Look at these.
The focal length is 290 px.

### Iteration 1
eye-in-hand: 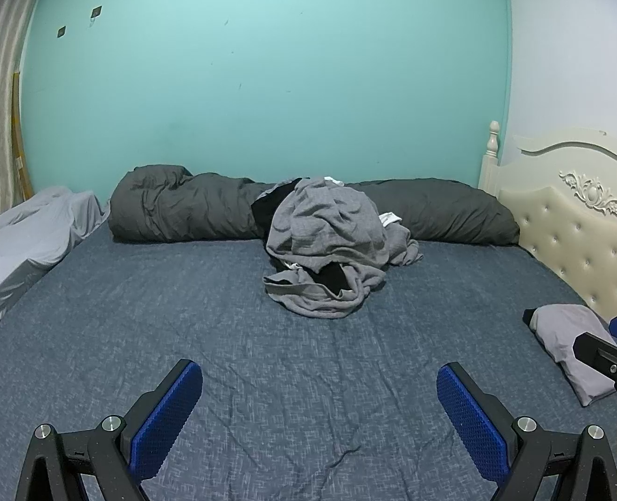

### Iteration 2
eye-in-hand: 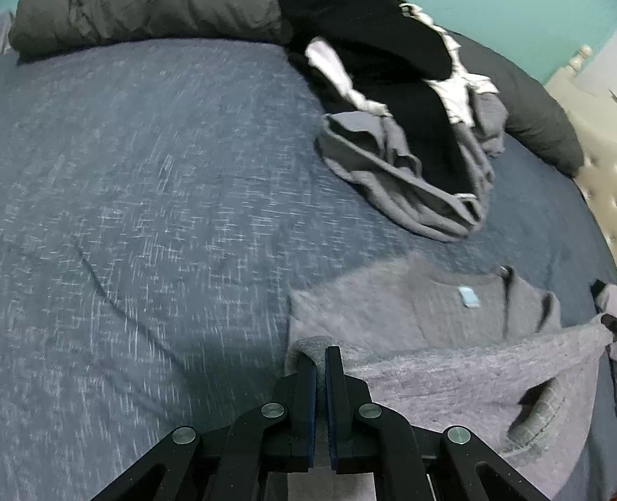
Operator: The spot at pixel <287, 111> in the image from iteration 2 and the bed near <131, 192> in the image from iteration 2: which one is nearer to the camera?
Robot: the bed near <131, 192> in the image from iteration 2
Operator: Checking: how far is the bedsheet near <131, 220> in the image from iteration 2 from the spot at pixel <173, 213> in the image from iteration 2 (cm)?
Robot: 3.8 centimetres
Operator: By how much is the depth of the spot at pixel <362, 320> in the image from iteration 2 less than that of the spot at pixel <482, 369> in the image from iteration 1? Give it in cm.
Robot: 29.8 centimetres
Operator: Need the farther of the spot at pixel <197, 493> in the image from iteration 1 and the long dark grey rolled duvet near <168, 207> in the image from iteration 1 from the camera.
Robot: the long dark grey rolled duvet near <168, 207> in the image from iteration 1
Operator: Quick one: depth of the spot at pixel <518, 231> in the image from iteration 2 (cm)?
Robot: 41.9 centimetres
